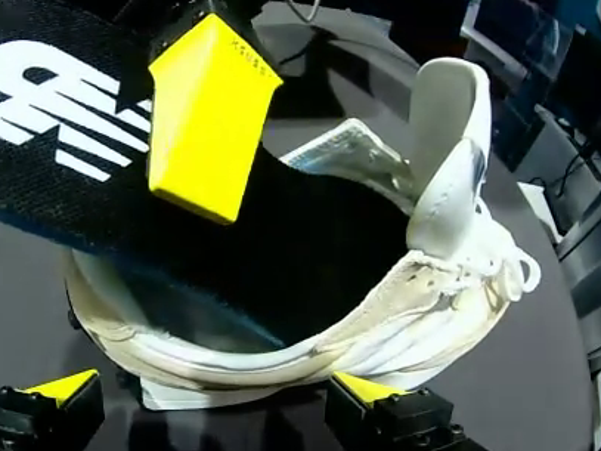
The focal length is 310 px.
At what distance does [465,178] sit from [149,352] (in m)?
0.112

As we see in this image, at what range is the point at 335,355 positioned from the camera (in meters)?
0.102

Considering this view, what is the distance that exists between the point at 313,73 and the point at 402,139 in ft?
0.543

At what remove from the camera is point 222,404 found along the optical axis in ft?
0.488

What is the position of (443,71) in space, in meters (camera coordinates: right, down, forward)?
(0.053, -0.054, 0.092)

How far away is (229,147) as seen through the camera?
0.061 meters

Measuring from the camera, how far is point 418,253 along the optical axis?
9.1 centimetres

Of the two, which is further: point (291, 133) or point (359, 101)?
point (359, 101)

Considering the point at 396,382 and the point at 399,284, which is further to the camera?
the point at 396,382

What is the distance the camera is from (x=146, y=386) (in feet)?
0.430

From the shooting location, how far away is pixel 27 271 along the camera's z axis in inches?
6.68

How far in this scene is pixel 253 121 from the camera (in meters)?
0.065

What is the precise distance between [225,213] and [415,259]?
0.198ft

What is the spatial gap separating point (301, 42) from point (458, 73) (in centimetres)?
50.1

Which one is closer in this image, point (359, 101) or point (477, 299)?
point (477, 299)

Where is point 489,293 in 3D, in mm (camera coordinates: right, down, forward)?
(120, 36, 165)

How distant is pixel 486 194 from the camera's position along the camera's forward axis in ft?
1.079

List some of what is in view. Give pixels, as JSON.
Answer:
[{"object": "insole", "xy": [19, 104]}]
